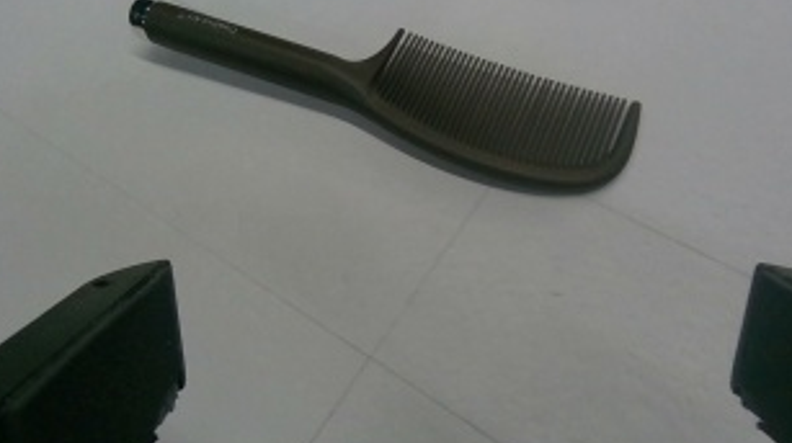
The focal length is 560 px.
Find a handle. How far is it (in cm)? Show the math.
Location: (210, 39)
Opposite edges: (239, 68), (252, 29)
Size in the image = √((252 - 239)² + (68 - 29)²) = 41 px
Actual size ≈ 1.7 cm
Distance from the camera = focal length · actual size / size in the image = 560 · 1.7 / 41 = 23.2 cm
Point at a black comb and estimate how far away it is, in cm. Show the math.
Location: (532, 130)
Opposite edges: (132, 7), (628, 159)
Size in the image = √((628 - 132)² + (159 - 7)²) = 519 px
Actual size ≈ 21.7 cm
Distance from the camera = focal length · actual size / size in the image = 560 · 21.7 / 519 = 23.4 cm
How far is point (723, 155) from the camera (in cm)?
20.8
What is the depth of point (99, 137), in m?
0.243
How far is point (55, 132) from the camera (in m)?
0.247
